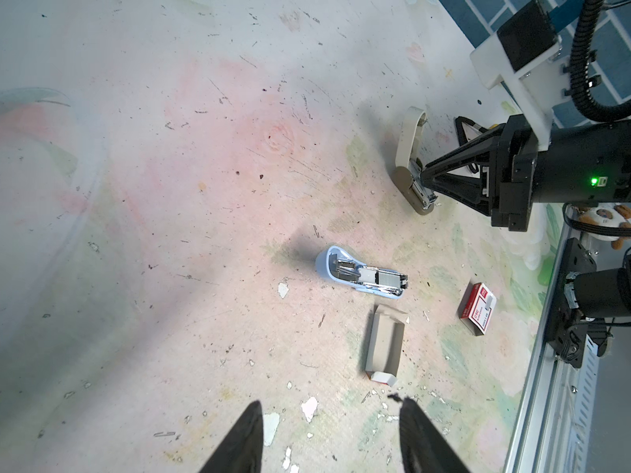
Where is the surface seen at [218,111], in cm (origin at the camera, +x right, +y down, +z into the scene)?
(-8.9, -10.6, 26.0)

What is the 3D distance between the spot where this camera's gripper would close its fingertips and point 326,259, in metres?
0.13

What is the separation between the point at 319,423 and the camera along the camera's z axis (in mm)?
210

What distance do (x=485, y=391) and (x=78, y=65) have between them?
0.48 meters

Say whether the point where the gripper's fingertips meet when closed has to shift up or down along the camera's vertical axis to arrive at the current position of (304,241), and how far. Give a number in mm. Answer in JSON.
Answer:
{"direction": "up", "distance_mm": 52}

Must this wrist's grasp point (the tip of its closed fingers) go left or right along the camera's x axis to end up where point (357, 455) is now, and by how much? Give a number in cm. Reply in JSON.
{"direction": "right", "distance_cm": 3.2}

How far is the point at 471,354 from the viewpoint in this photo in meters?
0.29

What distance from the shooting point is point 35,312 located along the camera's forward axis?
6.82 inches

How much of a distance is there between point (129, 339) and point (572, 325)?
0.52m

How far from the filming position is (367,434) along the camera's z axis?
0.22 metres

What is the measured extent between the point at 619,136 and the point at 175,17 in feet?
1.22

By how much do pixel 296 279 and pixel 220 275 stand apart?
64 mm

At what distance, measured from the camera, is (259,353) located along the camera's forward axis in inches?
8.29

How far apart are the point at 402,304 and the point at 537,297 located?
9.74 inches

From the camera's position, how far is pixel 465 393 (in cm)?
27.1

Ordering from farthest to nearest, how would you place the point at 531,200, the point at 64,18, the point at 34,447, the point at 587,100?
the point at 64,18, the point at 531,200, the point at 587,100, the point at 34,447

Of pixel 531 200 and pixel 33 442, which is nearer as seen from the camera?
pixel 33 442

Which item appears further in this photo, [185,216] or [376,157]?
[376,157]

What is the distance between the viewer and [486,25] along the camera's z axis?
1.705ft

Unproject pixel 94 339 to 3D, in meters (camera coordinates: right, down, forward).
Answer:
(-0.145, 0.064, 0.179)

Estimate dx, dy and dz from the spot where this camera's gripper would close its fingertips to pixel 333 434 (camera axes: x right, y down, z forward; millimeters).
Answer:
(10, 98, 122)

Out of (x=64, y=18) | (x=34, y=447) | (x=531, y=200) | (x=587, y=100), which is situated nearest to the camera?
(x=34, y=447)

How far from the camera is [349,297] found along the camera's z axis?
25.3 centimetres

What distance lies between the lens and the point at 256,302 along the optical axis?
0.727 ft

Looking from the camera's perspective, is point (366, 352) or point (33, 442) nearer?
point (33, 442)

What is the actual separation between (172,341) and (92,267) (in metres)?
0.07

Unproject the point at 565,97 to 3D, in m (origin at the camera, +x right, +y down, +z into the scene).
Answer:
(0.174, -0.090, 0.183)
